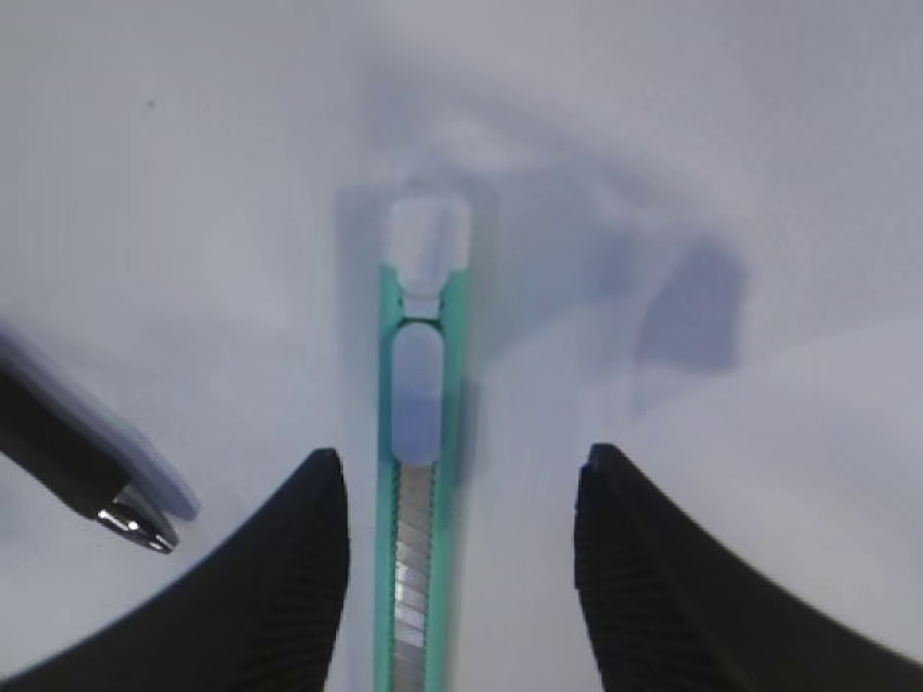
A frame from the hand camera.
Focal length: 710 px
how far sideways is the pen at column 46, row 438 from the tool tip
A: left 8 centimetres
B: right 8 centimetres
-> A: left 8 centimetres
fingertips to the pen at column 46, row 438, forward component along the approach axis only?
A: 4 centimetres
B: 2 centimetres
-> B: 2 centimetres
